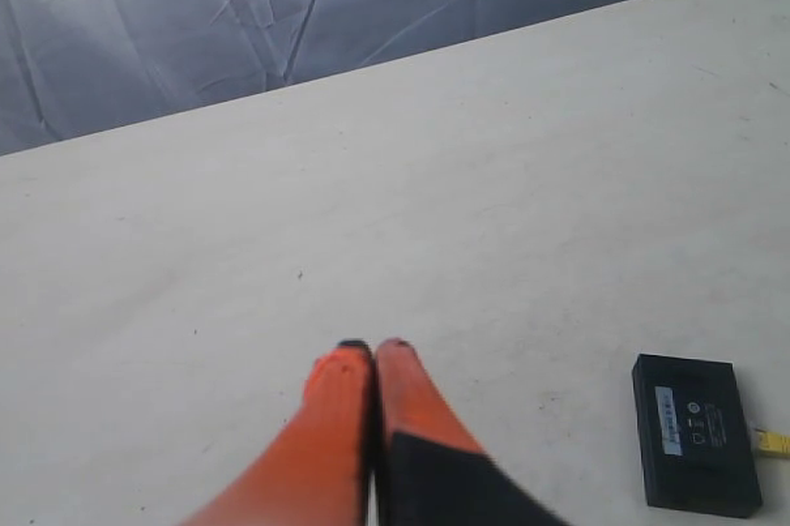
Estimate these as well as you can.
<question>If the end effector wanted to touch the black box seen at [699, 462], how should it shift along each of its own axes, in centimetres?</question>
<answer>Right 17.5 cm, down 17.6 cm, forward 18.0 cm.</answer>
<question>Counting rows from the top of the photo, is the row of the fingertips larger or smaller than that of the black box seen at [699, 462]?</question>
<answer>Smaller.</answer>
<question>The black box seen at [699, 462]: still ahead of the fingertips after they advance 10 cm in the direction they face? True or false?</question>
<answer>True.</answer>
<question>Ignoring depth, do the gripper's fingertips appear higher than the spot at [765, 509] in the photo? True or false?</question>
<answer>True.</answer>
